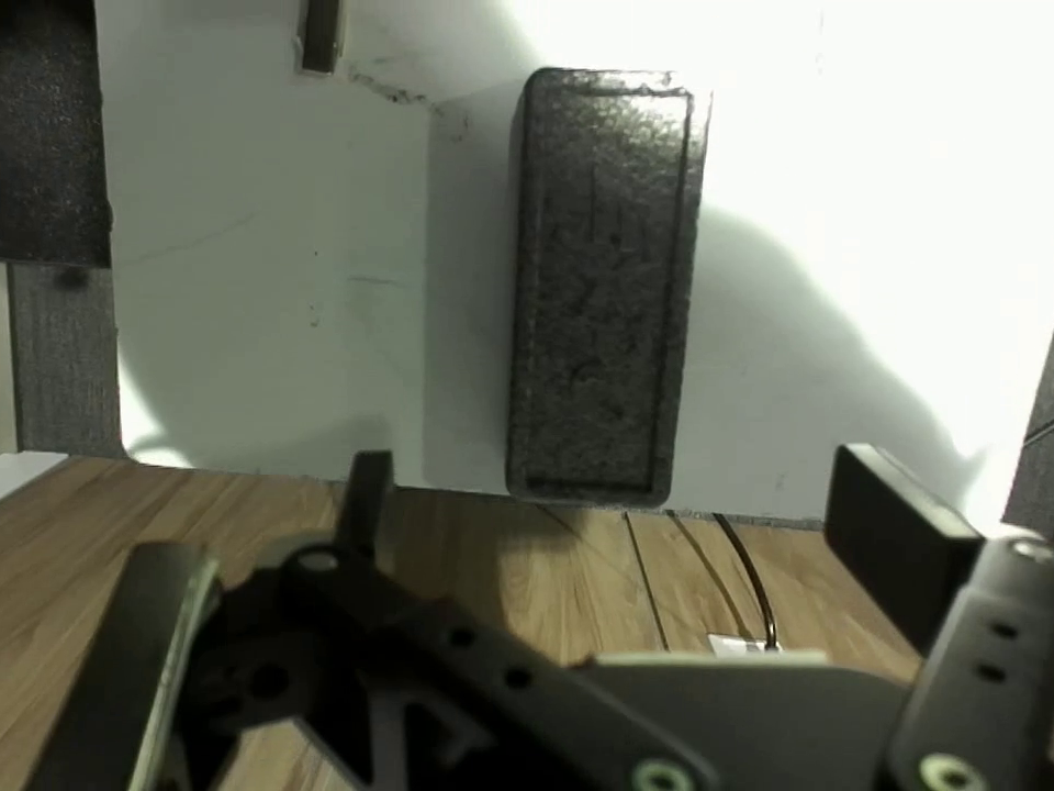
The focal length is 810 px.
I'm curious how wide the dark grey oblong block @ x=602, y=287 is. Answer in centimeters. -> 5.0
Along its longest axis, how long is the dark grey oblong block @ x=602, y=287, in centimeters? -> 12.6
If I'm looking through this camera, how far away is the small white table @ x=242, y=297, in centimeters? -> 26.5
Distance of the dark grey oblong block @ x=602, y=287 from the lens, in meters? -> 0.236
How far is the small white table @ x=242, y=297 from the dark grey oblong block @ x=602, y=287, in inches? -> 4.6
